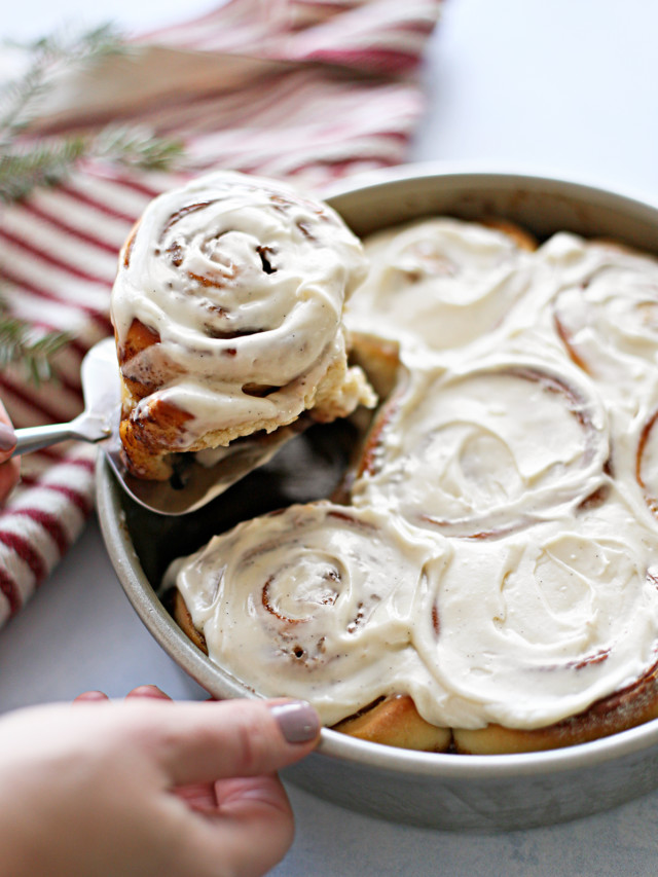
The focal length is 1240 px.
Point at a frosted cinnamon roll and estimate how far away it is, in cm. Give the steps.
Pixel: (232, 318)
Edge pixels: (156, 478), (290, 188)
Apparent size = √((290 - 156)² + (478 - 188)²) = 319 px
Real size ≈ 9.2 cm
Depth = focal length × real size / apparent size = 1240 × 9.2 / 319 = 35.8 cm
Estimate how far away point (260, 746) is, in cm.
31.1
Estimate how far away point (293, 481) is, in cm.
42.4
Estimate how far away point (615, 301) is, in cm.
42.7
